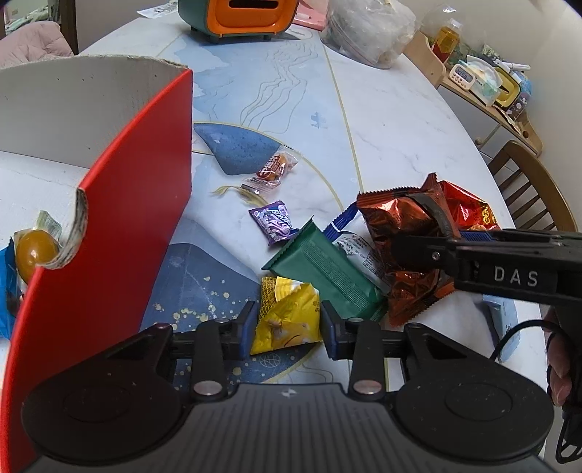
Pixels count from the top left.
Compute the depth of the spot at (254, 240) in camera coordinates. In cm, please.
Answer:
Depth: 19.8 centimeters.
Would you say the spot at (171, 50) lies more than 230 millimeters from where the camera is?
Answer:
yes
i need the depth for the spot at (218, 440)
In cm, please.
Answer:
It's about 4.3 centimeters away.
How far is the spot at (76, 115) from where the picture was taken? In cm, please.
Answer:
Roughly 14.1 centimeters.
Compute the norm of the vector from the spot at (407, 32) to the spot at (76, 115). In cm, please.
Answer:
I'd say 61.1 centimeters.
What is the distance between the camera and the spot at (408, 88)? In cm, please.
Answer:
46.9 centimeters.
